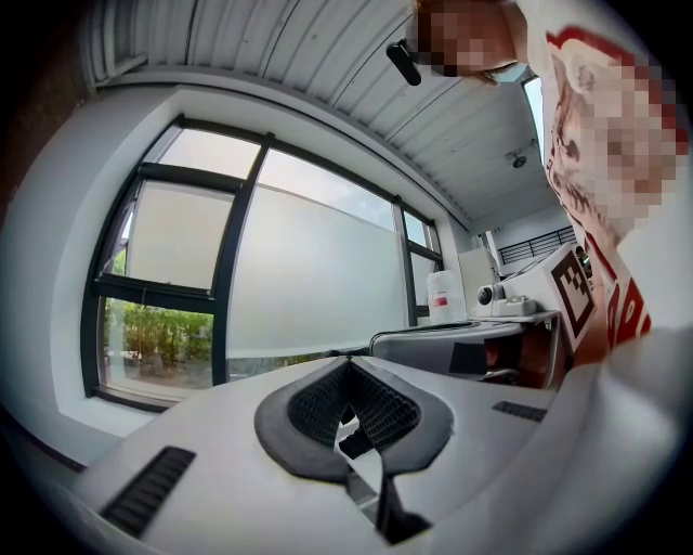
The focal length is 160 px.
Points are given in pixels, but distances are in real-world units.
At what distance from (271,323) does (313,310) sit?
1.058 feet

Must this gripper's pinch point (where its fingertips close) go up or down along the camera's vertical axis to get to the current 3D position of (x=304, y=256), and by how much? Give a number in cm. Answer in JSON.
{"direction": "up", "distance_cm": 20.8}

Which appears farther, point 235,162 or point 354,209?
point 354,209

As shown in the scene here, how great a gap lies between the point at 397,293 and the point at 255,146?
82.83 inches

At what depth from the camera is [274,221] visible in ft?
3.845

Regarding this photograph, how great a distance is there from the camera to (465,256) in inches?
82.67

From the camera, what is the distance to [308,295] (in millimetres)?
1208

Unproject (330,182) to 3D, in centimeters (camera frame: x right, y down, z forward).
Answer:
(-16.4, -100.0, 160.7)

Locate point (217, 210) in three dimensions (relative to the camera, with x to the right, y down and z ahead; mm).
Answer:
(-918, -464, 939)

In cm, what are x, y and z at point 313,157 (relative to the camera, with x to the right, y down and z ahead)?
(-34.7, -125.5, 149.5)

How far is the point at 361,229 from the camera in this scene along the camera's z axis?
1698mm

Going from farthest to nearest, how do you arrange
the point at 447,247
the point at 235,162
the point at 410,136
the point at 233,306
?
the point at 447,247
the point at 410,136
the point at 235,162
the point at 233,306

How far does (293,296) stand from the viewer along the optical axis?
3.752 feet

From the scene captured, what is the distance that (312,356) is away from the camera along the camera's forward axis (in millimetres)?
1121

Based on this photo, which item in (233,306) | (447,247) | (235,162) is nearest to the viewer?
(233,306)

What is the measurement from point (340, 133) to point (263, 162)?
2.724 feet

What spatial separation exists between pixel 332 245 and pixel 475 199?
3139 millimetres

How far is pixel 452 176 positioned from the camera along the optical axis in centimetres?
210.3

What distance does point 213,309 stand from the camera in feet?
2.496

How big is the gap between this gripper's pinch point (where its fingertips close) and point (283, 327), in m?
1.081

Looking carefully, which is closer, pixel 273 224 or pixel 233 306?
pixel 233 306

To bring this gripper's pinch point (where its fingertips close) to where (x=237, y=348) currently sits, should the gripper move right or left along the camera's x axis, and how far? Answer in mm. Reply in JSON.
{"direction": "left", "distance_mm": 678}

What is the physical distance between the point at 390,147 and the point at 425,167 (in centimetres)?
72.0

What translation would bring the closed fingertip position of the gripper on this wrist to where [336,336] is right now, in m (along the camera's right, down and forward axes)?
(-0.088, 0.434, 1.150)

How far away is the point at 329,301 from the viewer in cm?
130.0

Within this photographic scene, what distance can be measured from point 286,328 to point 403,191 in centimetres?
227.8

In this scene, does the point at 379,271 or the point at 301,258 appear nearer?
the point at 301,258
